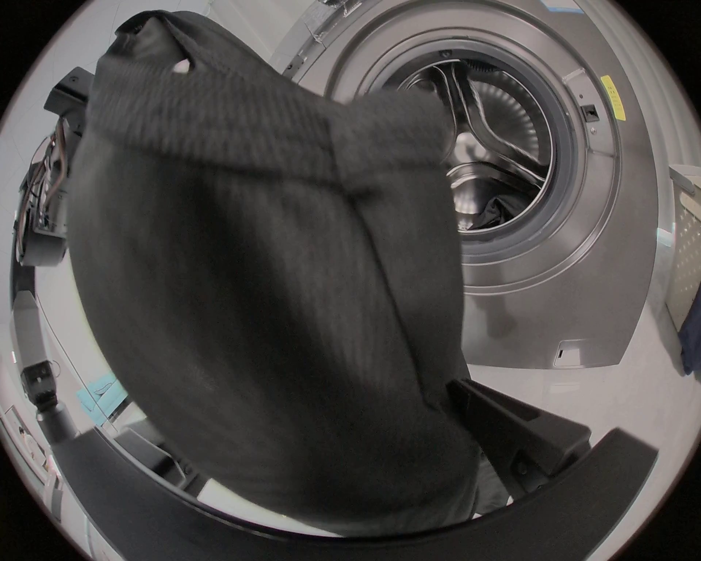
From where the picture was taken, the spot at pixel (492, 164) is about 36 cm away.
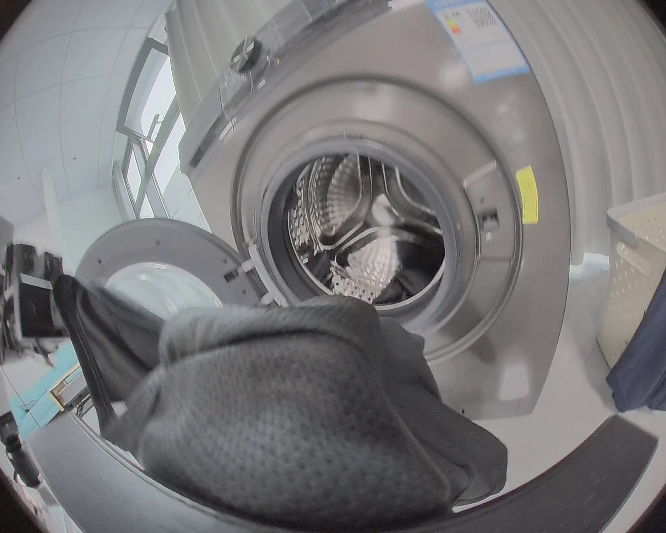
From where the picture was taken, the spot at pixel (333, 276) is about 66 cm away.
